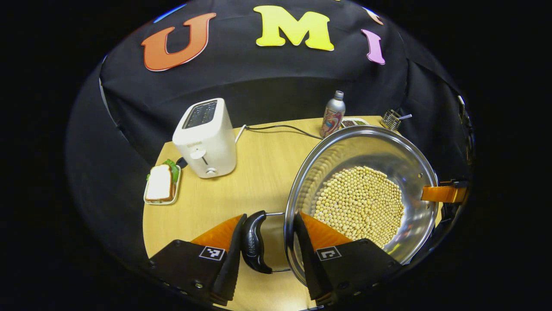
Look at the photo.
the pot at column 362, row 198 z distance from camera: 158mm
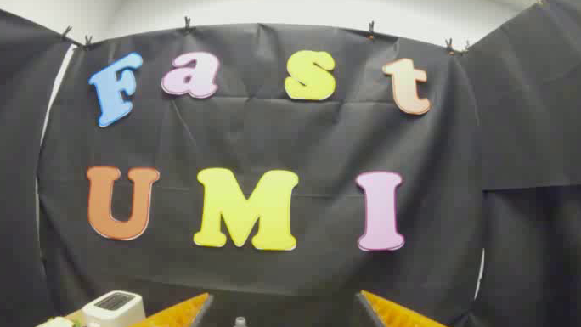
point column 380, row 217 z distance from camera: 934mm
